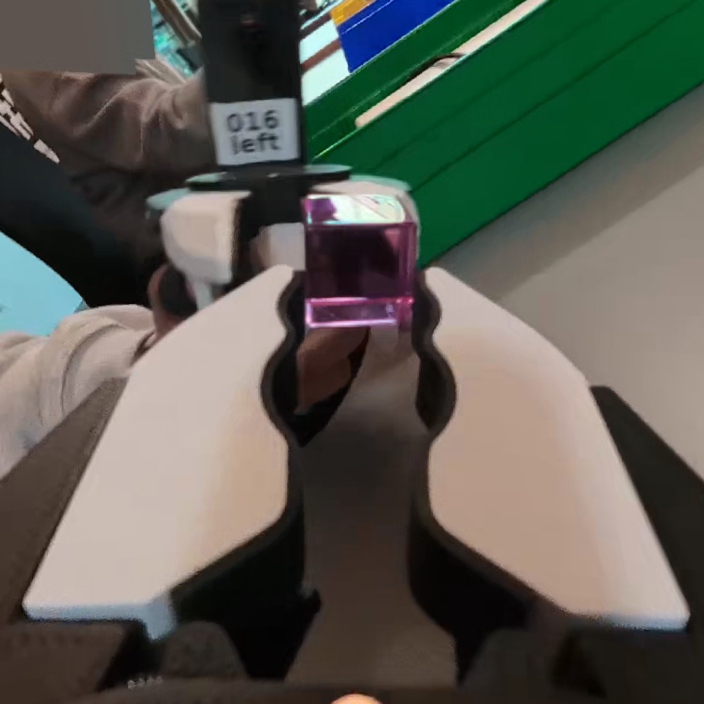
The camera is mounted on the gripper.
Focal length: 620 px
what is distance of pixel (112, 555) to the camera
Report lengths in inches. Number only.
3
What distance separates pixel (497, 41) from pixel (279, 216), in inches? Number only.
7
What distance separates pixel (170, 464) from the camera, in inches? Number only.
3
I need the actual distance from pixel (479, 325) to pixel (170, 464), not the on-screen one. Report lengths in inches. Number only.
2
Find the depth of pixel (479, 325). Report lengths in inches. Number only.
4
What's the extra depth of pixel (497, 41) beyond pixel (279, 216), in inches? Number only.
3
